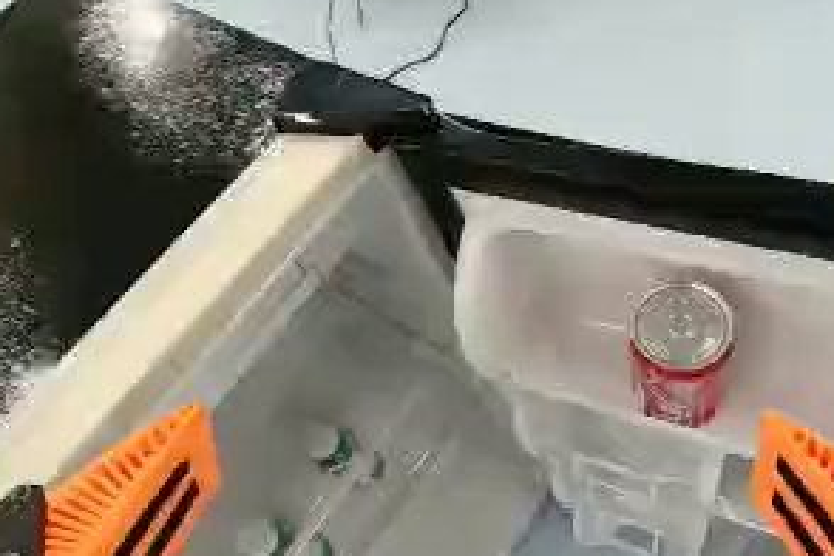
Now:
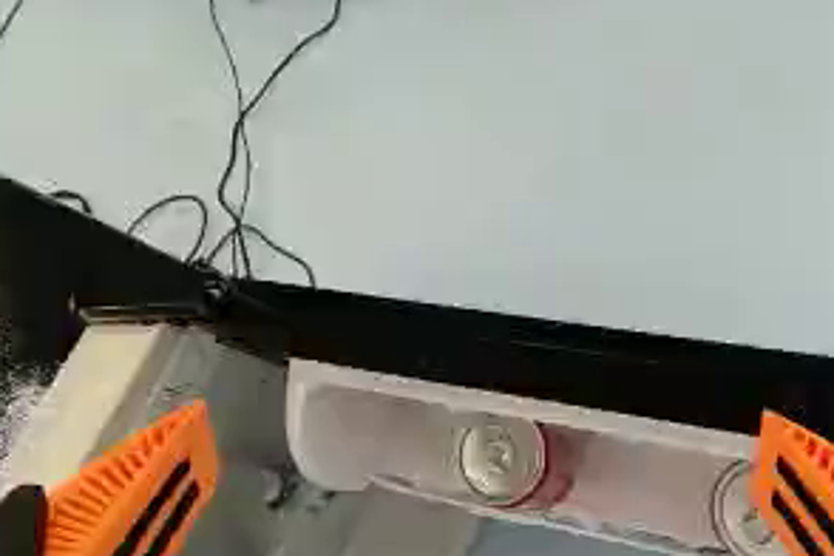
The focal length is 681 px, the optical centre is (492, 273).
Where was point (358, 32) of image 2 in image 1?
[458, 65]
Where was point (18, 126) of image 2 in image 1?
hidden
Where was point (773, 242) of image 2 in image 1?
out of view
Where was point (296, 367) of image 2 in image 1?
[479, 208]
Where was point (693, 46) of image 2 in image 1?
[785, 122]
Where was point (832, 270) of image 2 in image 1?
out of view
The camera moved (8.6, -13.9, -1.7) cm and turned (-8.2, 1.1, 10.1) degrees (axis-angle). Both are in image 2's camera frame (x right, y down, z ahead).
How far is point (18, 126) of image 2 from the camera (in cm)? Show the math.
Same point in image 1: hidden, so can't triangulate
Depth ~ 175.3 cm
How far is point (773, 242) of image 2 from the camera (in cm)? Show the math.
Same point in image 1: out of view, so can't triangulate
Depth ~ 109.9 cm
